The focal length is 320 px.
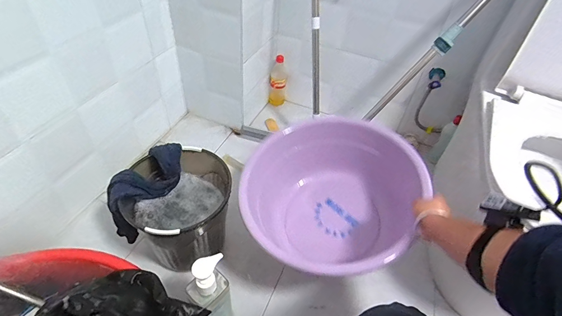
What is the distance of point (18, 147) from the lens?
2.353ft

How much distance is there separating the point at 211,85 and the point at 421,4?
29.52 inches

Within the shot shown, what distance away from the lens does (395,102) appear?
3.899ft

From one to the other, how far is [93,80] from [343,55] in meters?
0.826

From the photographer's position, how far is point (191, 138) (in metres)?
1.237

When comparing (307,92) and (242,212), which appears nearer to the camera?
(242,212)

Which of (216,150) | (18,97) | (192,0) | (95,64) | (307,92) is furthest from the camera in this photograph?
(307,92)

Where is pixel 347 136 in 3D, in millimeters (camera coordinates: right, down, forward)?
(175, -55, 836)

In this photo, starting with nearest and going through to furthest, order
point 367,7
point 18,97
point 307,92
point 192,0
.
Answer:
1. point 18,97
2. point 192,0
3. point 367,7
4. point 307,92

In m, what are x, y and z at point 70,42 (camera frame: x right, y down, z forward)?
(-0.495, -0.271, 0.747)

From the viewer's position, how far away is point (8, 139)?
2.267 feet

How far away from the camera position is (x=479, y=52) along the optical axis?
103.2 centimetres

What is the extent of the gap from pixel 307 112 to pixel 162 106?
1.957ft

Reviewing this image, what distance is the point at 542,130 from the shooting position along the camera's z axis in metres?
0.769

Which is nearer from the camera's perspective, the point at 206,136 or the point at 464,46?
the point at 464,46

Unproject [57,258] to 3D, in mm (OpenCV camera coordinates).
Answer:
(-445, 200, 632)

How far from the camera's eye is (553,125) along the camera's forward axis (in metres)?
0.750

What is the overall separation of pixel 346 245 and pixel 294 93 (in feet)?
2.492

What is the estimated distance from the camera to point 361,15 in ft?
3.518

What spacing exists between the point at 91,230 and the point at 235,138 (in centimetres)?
56.4

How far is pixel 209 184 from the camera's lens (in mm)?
864

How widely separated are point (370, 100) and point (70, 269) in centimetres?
110.4

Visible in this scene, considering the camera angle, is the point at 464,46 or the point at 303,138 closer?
the point at 303,138
